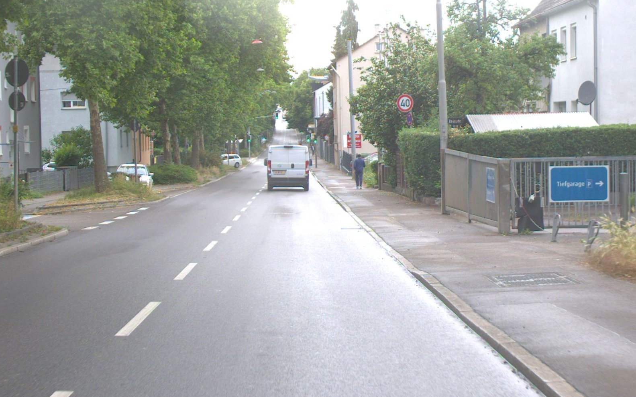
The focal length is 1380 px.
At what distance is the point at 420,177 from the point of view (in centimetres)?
4567

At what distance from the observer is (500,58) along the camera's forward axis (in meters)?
45.8

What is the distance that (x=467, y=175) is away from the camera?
3567 cm

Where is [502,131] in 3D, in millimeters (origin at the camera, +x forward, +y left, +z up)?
(41491, -5566, 1998)

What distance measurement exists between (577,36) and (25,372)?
152 feet

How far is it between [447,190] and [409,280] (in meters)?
24.1

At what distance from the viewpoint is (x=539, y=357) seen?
1073 cm

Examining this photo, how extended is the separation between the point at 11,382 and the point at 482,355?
390 centimetres

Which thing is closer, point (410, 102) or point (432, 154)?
point (432, 154)

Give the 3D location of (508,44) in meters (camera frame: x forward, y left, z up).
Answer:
(46.47, -6.42, 5.17)

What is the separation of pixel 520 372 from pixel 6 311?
6.14m

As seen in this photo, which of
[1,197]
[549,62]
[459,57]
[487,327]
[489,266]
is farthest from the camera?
[549,62]

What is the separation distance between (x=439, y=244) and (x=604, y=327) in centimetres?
1360

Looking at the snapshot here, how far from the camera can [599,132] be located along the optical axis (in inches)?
1613

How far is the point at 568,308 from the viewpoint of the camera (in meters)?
13.9

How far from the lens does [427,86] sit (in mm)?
54549

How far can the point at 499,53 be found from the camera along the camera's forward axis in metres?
46.3

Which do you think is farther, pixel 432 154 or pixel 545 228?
pixel 432 154

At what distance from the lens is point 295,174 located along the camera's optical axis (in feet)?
217

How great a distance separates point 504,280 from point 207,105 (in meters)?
60.7

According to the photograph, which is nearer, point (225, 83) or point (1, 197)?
point (1, 197)

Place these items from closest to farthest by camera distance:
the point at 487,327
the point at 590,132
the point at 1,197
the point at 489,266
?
the point at 487,327
the point at 489,266
the point at 1,197
the point at 590,132

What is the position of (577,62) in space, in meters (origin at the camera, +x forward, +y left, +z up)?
(53.63, -10.10, 5.26)
